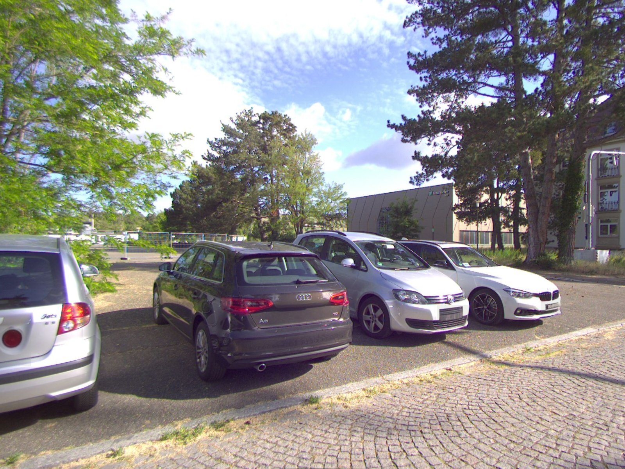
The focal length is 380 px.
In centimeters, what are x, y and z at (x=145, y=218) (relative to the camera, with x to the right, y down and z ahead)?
(-471, -43, 1096)

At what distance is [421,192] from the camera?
2481 inches

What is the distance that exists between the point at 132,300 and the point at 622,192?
47655 mm

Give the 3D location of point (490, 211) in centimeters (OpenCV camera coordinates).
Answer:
(1919, -243, 4116)

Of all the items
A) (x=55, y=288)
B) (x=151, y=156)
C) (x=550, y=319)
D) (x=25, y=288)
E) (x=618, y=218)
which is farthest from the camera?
(x=618, y=218)

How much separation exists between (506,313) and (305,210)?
37.6m

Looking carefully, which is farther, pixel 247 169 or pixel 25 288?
pixel 247 169

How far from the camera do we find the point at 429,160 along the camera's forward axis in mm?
16959

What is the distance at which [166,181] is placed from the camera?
1431 cm

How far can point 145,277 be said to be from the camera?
37.8 feet

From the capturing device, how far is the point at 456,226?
191 feet

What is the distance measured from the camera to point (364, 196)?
2977 inches

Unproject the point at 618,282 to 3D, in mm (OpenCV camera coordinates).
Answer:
(10596, 1588, 13035)

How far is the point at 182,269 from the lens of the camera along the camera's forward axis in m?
5.78

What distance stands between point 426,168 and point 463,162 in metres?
3.50

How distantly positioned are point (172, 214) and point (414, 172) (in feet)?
214

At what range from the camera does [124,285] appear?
32.5ft

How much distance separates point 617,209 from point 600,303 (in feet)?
129

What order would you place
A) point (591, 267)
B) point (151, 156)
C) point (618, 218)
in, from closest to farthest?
point (151, 156), point (591, 267), point (618, 218)

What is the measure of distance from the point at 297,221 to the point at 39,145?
4600 cm

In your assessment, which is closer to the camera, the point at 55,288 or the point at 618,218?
the point at 55,288

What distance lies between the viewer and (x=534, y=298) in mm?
6756

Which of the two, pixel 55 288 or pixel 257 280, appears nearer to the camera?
pixel 55 288
